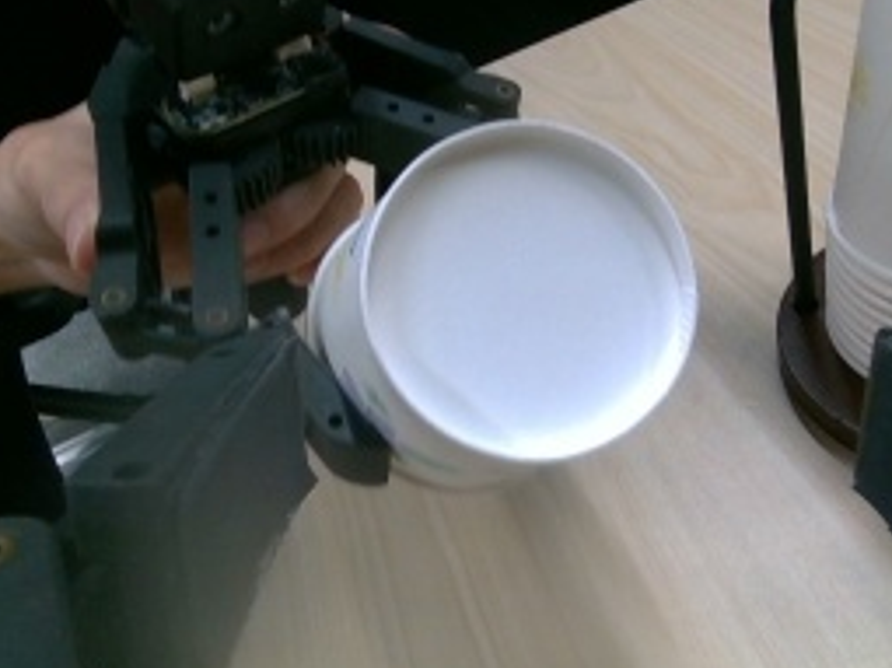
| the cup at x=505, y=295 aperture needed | 6.7cm. |
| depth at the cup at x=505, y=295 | 11.8cm. |
